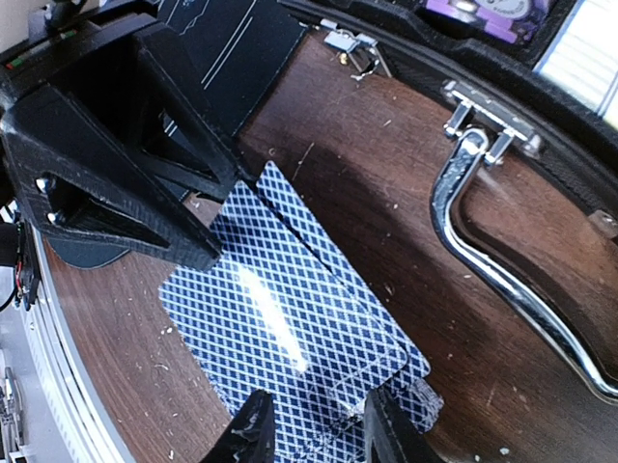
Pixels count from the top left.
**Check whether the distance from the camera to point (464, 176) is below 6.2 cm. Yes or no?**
No.

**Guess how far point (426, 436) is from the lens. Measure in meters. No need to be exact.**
0.10 m.

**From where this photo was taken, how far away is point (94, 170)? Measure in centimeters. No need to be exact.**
7 cm.

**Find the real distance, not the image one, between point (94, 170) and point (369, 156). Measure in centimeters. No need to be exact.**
10 cm.

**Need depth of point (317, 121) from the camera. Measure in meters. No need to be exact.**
0.14 m.

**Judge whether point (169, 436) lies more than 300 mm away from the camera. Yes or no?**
No.

